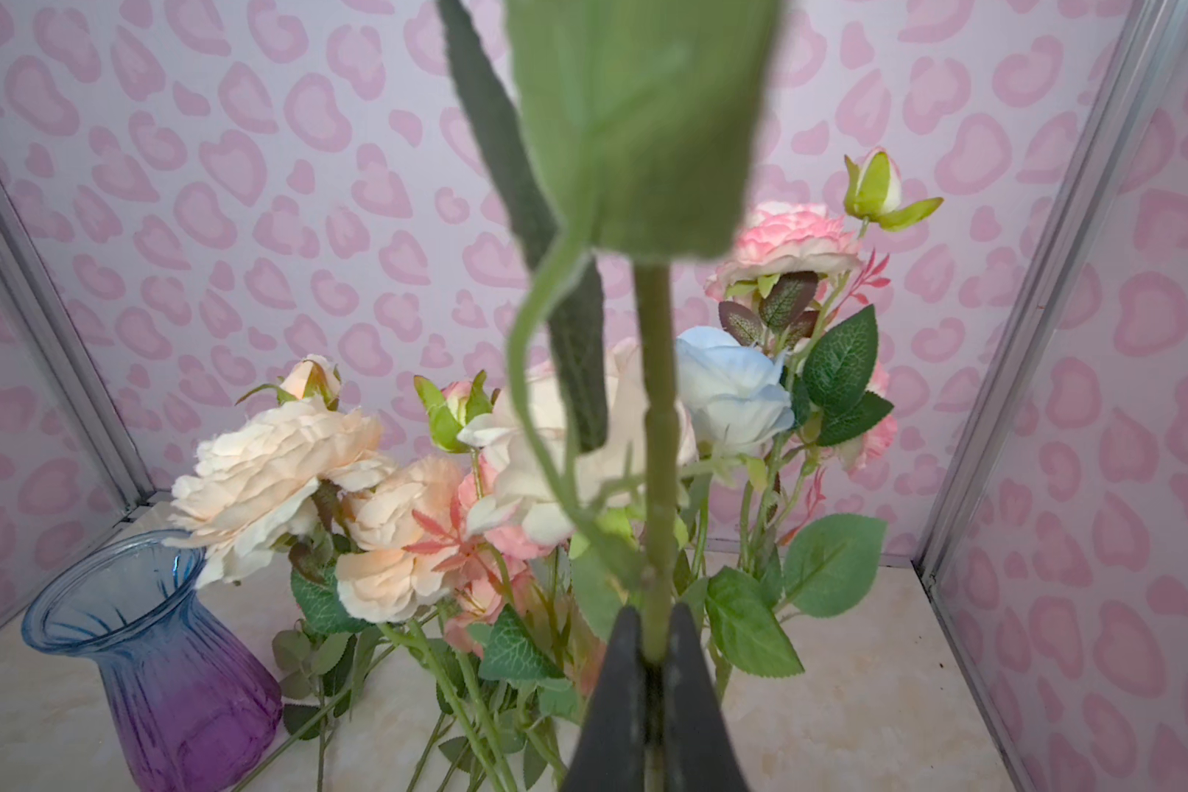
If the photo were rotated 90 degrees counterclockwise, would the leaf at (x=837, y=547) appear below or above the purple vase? above
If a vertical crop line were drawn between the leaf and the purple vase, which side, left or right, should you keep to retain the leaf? right
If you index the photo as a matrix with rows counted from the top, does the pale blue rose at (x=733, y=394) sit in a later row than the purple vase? no
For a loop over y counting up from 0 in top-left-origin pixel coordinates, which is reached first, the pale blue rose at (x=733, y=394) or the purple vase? the pale blue rose
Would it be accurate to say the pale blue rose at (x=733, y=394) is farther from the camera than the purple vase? no
